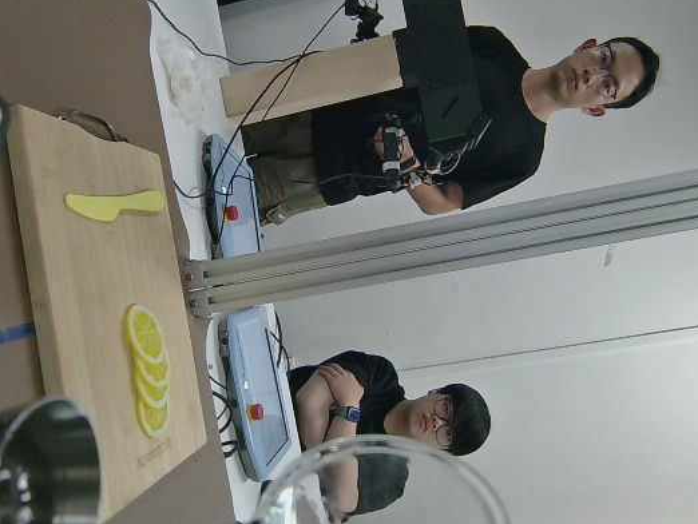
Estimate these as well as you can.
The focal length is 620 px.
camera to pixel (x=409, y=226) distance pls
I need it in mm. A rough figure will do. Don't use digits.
Six hundred ninety-three millimetres.
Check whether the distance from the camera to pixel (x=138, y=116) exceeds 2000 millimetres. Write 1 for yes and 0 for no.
0
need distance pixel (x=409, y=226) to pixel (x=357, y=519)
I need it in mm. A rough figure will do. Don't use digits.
Four hundred sixty-six millimetres.
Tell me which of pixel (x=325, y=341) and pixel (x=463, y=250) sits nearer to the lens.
Pixel (x=463, y=250).
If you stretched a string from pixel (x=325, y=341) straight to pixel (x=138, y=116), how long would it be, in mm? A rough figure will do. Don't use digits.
Two thousand seventy-four millimetres.
